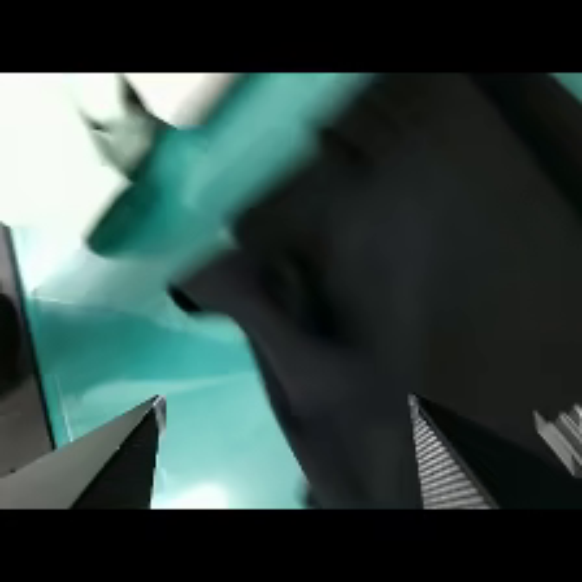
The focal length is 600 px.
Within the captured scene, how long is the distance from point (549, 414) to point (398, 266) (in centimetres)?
10.3

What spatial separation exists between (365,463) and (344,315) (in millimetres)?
82

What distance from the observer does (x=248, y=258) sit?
1.266ft

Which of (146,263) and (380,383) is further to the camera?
(146,263)

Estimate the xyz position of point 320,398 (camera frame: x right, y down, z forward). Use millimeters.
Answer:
(39, 43, 340)

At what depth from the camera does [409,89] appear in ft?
1.065

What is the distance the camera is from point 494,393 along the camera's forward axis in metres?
0.278

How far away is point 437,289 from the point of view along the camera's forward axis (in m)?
0.301

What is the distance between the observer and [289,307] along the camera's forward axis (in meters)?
0.361

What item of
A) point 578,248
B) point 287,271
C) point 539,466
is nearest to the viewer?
point 539,466

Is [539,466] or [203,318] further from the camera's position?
[203,318]

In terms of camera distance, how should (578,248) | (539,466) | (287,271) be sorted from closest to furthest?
(539,466)
(578,248)
(287,271)

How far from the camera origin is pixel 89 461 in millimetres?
123

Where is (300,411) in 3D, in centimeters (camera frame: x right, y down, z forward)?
(2.8, 5.2, 34.9)

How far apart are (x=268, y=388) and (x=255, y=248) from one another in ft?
0.297

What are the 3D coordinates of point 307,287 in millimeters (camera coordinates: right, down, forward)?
(33, -22, 353)

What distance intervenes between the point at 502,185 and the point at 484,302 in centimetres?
5.7

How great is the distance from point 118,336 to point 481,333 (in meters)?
0.283

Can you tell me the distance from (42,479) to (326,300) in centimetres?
24.8

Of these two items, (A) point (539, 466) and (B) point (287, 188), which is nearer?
(A) point (539, 466)

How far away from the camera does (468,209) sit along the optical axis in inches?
11.60

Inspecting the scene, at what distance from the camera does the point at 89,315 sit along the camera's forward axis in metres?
0.495

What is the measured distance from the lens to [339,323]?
0.336 m
